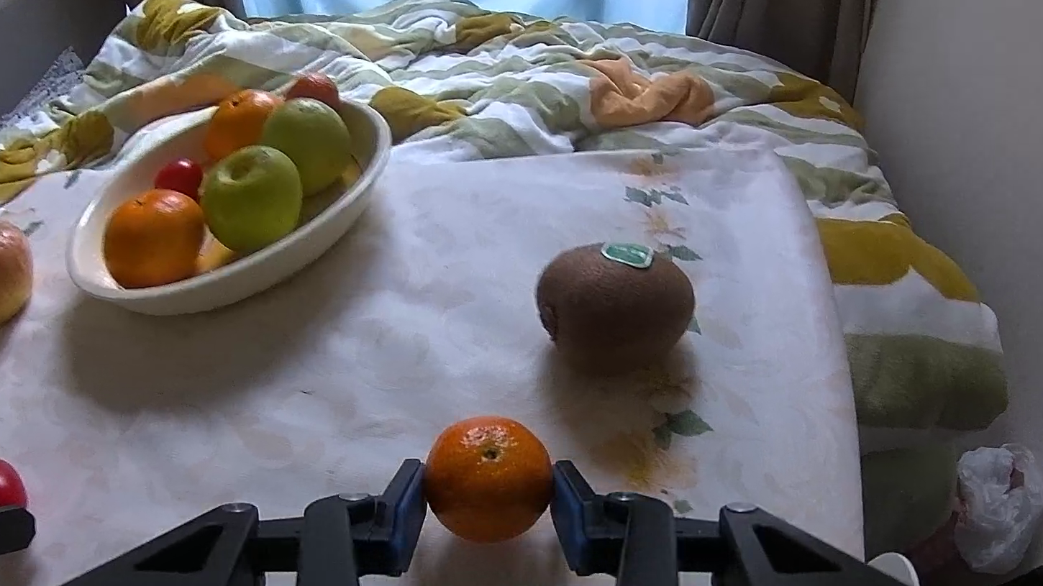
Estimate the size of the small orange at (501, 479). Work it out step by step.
Real span: about 3.1 cm
Edges: (424, 479), (552, 479)
Span in the image = 552 - 424 = 128 px
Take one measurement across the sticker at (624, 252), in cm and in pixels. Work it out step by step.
Real span: about 1.9 cm
Edges: (602, 247), (653, 260)
Span in the image = sqrt((653 - 602)^2 + (260 - 247)^2) = 53 px
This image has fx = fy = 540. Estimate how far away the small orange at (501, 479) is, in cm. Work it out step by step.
Depth = focal length * real span / span in the image = 540 * 3.1 / 128 = 13.1 cm
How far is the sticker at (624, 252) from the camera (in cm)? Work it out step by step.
Depth = focal length * real span / span in the image = 540 * 1.9 / 53 = 19.4 cm
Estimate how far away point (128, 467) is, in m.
0.183
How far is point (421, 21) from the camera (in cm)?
97.7
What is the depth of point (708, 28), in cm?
106.6
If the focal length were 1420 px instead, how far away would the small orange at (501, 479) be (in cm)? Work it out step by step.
Depth = focal length * real span / span in the image = 1420 * 3.1 / 128 = 34.4 cm
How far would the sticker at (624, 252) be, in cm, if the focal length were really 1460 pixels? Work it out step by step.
Depth = focal length * real span / span in the image = 1460 * 1.9 / 53 = 52.3 cm
